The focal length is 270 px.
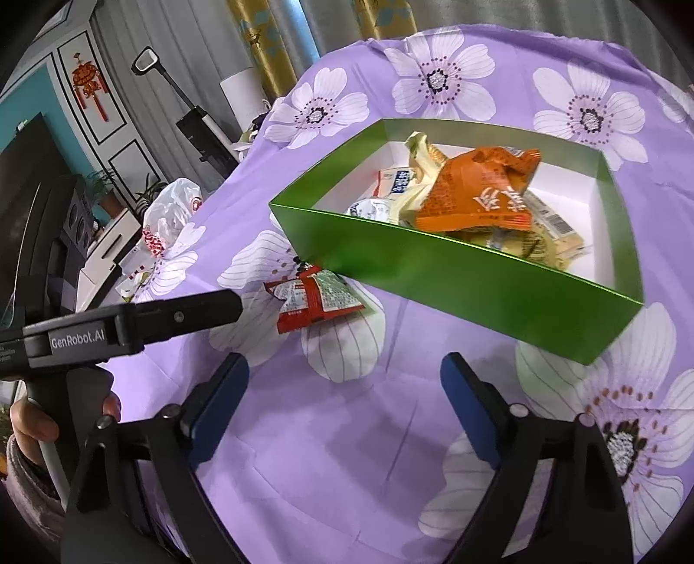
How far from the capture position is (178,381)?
203mm

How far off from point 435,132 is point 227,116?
138.2cm

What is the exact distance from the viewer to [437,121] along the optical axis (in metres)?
0.253

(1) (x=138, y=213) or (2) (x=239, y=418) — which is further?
(1) (x=138, y=213)

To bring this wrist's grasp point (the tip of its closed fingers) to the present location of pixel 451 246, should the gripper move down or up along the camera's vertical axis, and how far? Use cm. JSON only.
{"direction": "up", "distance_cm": 5.6}

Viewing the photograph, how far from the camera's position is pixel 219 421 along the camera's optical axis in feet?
0.255

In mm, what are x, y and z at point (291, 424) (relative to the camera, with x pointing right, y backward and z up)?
(-38, -158, -94)

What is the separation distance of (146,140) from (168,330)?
2.488 meters

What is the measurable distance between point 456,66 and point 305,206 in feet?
1.364

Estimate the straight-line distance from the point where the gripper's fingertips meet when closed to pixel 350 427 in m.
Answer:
0.056

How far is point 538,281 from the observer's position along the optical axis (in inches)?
4.21

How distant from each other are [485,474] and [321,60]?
78.5 cm

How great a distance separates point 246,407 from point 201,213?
38.4 cm

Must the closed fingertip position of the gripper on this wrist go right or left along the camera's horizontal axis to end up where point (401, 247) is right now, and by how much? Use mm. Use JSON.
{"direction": "right", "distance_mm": 30}

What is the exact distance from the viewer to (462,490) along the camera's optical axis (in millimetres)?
102

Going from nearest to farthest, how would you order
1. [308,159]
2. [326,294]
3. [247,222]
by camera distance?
[326,294]
[247,222]
[308,159]

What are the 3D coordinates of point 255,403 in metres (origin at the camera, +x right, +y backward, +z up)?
(-0.069, -0.175, -0.089)

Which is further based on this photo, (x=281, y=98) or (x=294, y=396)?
(x=281, y=98)

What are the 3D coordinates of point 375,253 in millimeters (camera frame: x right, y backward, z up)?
(18, -177, 20)

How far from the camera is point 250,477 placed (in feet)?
0.443

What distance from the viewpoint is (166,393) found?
195 mm

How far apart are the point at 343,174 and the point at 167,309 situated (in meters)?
0.231

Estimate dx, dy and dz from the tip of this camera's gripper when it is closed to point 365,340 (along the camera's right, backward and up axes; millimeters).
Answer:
(11, -59, -4)

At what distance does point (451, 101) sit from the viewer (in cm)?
38.8

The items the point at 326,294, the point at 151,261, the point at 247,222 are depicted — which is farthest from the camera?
the point at 151,261

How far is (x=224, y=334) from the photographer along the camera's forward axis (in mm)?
228

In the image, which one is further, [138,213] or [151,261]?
[138,213]
